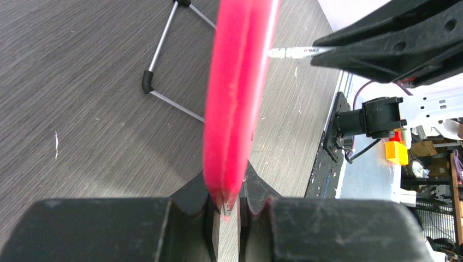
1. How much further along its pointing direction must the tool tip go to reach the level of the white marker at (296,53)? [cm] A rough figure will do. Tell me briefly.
Still 13 cm.
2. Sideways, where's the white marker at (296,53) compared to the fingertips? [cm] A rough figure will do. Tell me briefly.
From here, 7 cm to the right.
